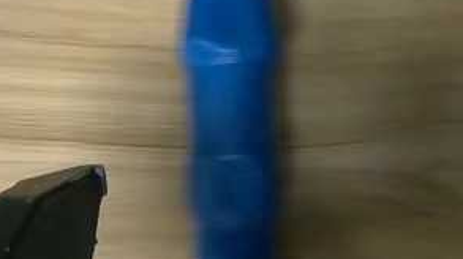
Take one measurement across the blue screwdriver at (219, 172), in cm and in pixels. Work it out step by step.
Physical size ≈ 1.8 cm
Edges: (188, 172), (277, 172)
Apparent size = 277 − 188 = 89 px
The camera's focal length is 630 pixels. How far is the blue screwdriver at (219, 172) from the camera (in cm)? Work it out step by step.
Distance from the camera = focal length × physical size / apparent size = 630 × 1.8 / 89 = 12.7 cm
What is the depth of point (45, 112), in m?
0.142
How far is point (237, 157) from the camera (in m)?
0.125
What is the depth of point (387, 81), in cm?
14.0
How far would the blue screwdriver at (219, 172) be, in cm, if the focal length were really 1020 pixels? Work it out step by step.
Distance from the camera = focal length × physical size / apparent size = 1020 × 1.8 / 89 = 20.6 cm
